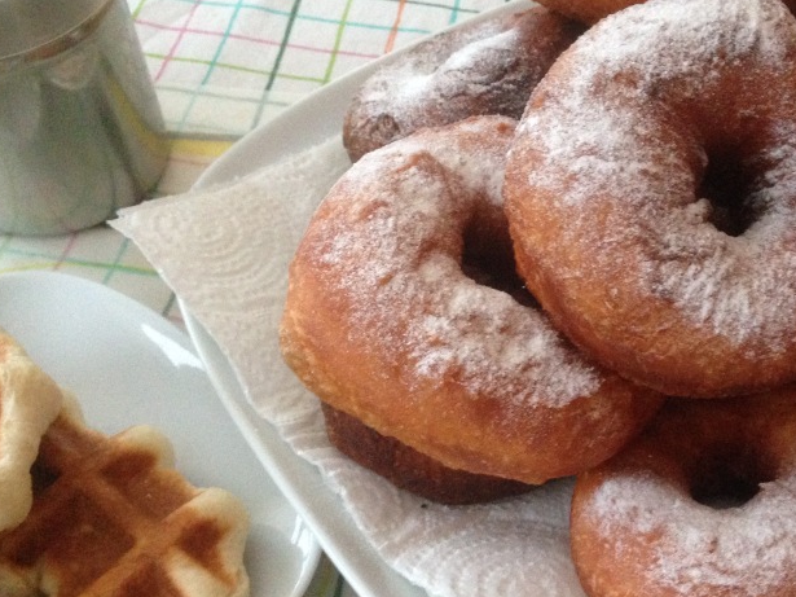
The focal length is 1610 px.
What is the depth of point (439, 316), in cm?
36.0
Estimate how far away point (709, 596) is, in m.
0.34
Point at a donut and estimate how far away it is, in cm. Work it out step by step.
Pixel: (702, 198)
Endpoints: (612, 16), (791, 377)
Apparent size = sqrt((791 - 612)**2 + (377 - 16)**2) = 403 px
Physical size ~ 9.0 cm
Distance from the camera = focal length * physical size / apparent size = 1610 * 9.0 / 403 = 36.0 cm
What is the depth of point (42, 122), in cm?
45.3
